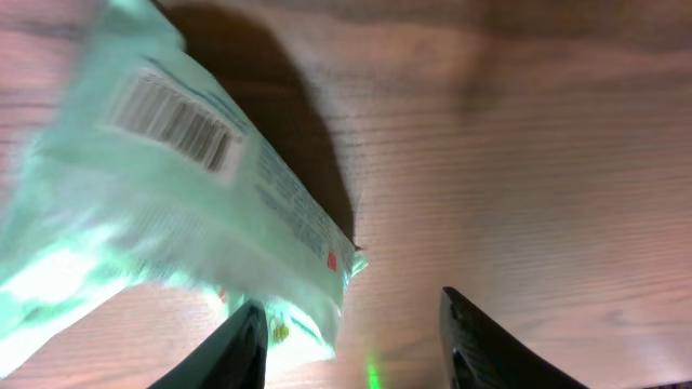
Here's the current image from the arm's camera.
1. Is the strip of image to the left of the barcode @ (157, 113) wider than the strip to its right?
[A] no
[B] yes
[A] no
2. On which side of the packet @ (162, 199), right or left as the camera sees it, should a brace go so it doesn't tip when the gripper pulls it sideways?
[A] right
[B] left
[A] right
3. If the image were displayed upside down on a monitor, which of the packet @ (162, 199) or the barcode @ (157, 113) would a viewer see further down the screen?
[A] the barcode
[B] the packet
[A] the barcode
